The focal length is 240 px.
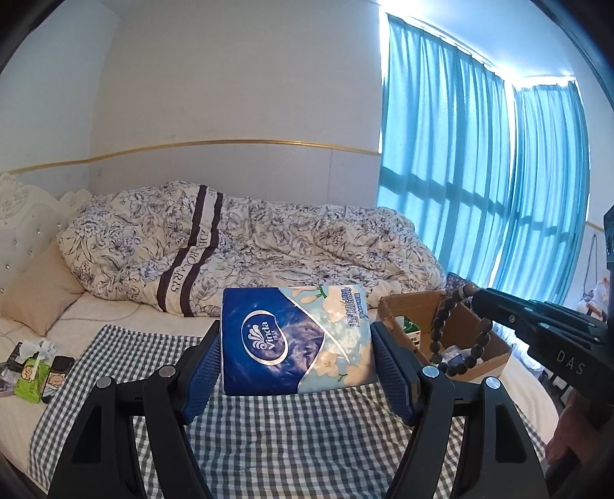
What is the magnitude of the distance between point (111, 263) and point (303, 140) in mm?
1190

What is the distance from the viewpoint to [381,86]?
115.8 centimetres

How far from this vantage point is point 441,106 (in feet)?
4.143

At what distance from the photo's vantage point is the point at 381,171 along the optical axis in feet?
4.766

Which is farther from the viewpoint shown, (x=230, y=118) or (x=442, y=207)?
(x=442, y=207)

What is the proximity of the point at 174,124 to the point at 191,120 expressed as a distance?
0.390 feet

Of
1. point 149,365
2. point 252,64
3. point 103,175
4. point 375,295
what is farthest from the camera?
point 103,175

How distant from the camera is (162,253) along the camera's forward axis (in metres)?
0.825

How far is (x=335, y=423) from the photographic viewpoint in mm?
369

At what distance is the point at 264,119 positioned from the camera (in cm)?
120.1

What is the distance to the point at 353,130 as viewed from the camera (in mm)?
1274

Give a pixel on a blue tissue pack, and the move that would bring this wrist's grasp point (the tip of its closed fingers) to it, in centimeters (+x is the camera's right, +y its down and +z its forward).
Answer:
(295, 341), offset (-0.1, -0.1, -3.1)

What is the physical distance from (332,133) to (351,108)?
222 mm

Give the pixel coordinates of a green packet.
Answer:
[32,377]

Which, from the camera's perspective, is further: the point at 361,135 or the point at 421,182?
the point at 421,182

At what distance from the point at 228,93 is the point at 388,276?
1.339 m

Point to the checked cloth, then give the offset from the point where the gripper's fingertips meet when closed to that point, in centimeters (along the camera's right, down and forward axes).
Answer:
[288, 429], offset (-1.6, 26.6, 22.1)

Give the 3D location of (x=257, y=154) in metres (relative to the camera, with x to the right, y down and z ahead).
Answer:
(-0.235, -0.637, 1.265)

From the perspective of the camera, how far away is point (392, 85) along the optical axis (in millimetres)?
1194

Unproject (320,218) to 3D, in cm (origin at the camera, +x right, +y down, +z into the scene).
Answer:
(10.1, -19.4, 102.0)
